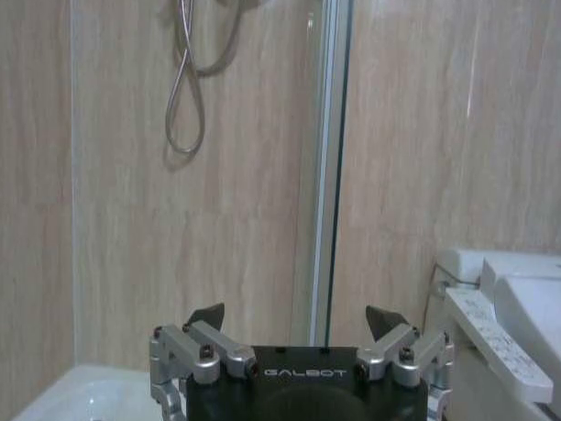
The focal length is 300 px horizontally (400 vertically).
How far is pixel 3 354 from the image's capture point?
0.793 meters

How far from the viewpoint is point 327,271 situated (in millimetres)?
612

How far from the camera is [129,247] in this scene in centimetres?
101.8

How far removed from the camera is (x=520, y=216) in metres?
0.984

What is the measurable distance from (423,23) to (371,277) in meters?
0.640

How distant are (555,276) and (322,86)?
2.163ft

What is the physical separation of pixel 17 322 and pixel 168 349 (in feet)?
3.131

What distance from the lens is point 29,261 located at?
85.9 centimetres

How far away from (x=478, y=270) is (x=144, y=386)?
1.092 m

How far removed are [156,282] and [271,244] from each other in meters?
0.414

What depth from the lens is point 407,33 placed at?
952 millimetres

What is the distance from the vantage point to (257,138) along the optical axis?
0.982 meters

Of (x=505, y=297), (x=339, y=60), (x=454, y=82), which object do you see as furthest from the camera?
(x=454, y=82)

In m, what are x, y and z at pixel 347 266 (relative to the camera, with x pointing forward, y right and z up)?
(1.009, 0.231, -0.142)

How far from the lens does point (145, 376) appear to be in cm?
102.2

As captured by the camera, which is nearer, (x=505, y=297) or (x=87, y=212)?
(x=505, y=297)

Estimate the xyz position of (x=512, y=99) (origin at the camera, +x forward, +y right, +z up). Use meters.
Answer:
(0.960, 0.756, 0.270)

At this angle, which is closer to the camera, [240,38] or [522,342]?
[522,342]

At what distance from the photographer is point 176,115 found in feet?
3.226

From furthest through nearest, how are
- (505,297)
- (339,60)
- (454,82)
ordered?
(454,82) → (505,297) → (339,60)

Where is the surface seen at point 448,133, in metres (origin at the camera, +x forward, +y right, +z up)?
(0.970, 0.553, 0.190)

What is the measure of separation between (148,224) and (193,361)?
3.112 feet

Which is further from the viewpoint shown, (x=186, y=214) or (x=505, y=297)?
(x=186, y=214)
